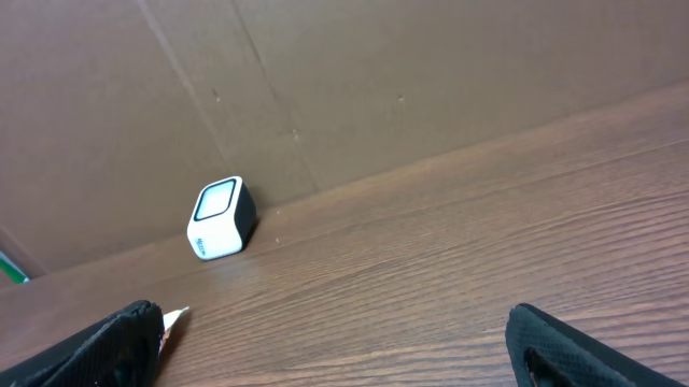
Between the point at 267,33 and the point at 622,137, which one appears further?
the point at 267,33

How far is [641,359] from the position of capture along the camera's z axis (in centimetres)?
22.6

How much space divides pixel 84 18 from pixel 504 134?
0.714 metres

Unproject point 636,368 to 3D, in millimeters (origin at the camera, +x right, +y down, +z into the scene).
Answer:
(51, 31, 60)

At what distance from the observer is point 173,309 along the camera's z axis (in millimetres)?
488

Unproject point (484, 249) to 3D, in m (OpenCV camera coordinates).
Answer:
(0.151, 0.061, 0.366)

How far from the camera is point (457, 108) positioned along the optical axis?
0.571 m

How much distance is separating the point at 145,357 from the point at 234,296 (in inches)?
15.64

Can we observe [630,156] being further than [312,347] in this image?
Yes

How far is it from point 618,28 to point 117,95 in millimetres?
807

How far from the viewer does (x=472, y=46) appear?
0.523m

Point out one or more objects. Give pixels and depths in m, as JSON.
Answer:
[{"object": "brown cardboard wall", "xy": [432, 87], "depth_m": 0.559}]

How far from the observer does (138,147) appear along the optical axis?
2.204 ft

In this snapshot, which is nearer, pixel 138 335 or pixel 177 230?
pixel 138 335

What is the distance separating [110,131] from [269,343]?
0.546 m

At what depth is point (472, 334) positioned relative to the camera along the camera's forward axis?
0.286 metres

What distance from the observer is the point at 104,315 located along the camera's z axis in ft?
1.798

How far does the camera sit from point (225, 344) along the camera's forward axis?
1.267ft
